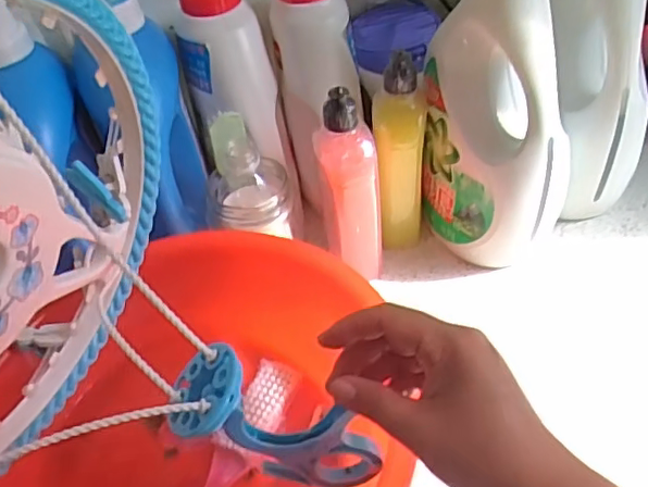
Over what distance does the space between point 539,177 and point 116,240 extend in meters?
0.360

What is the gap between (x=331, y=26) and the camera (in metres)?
0.608

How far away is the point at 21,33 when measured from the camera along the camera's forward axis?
1.832 ft

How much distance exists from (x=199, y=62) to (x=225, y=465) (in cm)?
37.6

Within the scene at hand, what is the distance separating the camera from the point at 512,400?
1.004 feet

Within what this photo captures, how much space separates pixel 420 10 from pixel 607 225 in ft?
1.075

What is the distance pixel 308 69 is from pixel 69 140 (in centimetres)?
23.4

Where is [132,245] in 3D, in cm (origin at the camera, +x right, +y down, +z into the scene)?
(-15.0, 0.1, 49.2)

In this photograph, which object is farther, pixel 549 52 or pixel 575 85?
pixel 575 85

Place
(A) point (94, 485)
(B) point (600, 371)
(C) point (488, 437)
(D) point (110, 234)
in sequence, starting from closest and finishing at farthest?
(C) point (488, 437) → (D) point (110, 234) → (A) point (94, 485) → (B) point (600, 371)

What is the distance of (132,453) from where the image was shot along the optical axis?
0.540 meters

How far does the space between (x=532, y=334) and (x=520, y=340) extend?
13mm

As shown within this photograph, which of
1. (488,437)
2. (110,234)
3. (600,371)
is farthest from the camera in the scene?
(600,371)

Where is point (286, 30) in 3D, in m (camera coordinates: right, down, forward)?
(-0.036, -0.205, 0.607)

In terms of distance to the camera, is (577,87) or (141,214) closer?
(141,214)

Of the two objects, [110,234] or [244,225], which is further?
[244,225]

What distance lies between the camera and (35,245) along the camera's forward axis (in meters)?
0.380

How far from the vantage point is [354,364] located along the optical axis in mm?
358

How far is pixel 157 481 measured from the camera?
536 mm

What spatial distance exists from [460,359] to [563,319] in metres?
0.353

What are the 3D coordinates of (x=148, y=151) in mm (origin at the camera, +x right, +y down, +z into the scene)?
(-127, -67, 455)

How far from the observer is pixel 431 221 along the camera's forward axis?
26.98 inches

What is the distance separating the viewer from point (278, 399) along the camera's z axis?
1.801 ft
